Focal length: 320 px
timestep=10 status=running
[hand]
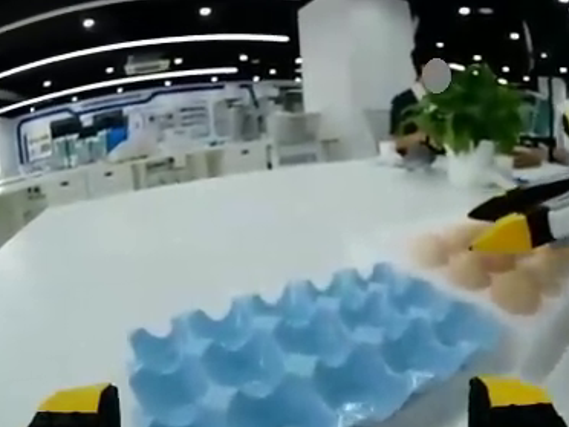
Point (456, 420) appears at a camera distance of 0.5ft.
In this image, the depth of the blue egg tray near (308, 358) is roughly 0.6ft.
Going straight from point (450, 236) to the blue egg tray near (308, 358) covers 0.8ft.
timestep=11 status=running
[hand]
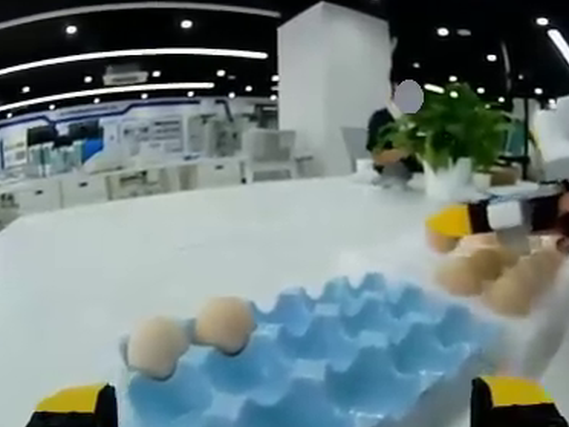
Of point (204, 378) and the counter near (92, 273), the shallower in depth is point (204, 378).
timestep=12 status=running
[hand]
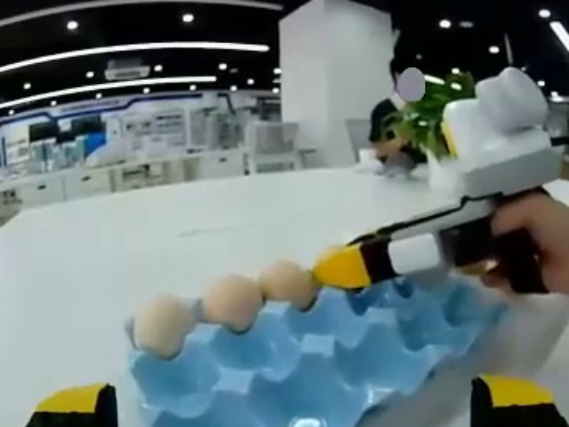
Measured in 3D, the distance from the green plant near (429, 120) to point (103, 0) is 13.1ft.
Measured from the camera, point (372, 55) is 11.6ft away.
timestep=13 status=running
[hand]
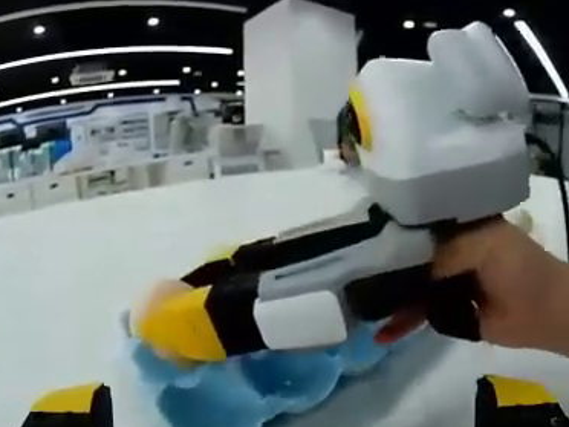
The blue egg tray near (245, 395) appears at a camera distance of 0.5ft.
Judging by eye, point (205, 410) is 0.5ft from the camera.
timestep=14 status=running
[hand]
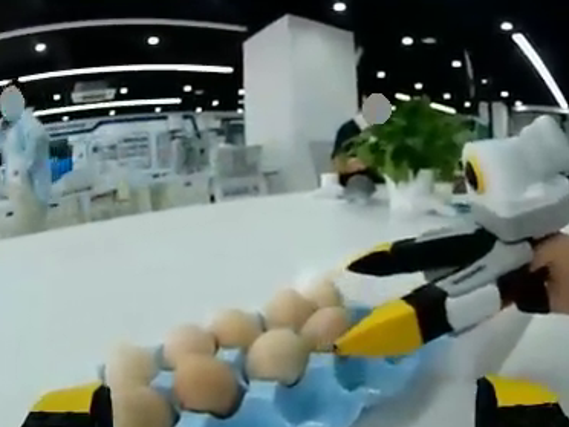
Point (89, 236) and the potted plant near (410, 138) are 3.0ft apart.
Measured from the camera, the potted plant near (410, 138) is 2.7ft away.
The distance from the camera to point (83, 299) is 1.3ft.
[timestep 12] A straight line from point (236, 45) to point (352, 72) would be 8.4ft long.
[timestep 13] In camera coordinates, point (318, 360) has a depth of 0.6ft.
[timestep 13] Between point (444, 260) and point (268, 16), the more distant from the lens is point (268, 16).
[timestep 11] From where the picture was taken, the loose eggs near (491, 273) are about 0.8ft away.
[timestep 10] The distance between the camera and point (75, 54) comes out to 13.7ft.
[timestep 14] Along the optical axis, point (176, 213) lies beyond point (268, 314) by 2.6ft.
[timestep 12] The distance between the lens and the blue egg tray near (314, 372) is 0.5ft.
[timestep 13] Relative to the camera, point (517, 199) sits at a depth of 0.3ft.
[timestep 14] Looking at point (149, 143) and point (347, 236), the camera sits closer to point (347, 236).
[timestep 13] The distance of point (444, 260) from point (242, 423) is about 0.4ft.
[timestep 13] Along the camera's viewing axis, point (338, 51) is 12.1ft out.
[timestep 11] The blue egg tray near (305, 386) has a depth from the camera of 0.5ft.
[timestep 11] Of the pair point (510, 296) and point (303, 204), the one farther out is point (303, 204).
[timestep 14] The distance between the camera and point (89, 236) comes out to 2.6ft.
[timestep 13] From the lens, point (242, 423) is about 0.5ft away.
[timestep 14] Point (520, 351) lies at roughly 0.8ft from the camera.
